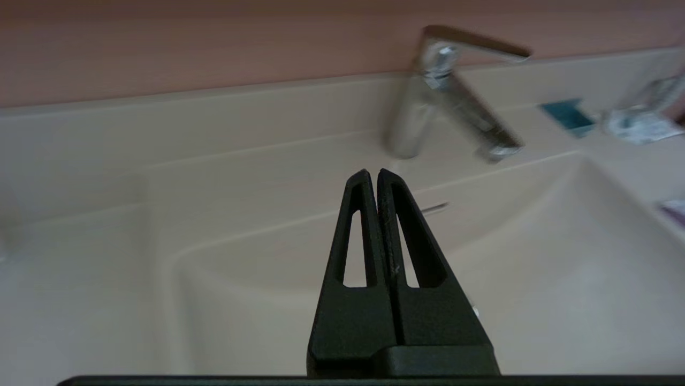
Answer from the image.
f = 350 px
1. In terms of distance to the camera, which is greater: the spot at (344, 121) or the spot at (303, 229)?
spot at (344, 121)
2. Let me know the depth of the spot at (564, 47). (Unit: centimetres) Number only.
53.0
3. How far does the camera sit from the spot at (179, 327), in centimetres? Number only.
27.0
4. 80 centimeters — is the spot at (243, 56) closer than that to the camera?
yes
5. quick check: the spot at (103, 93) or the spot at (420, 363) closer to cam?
spot at (420, 363)
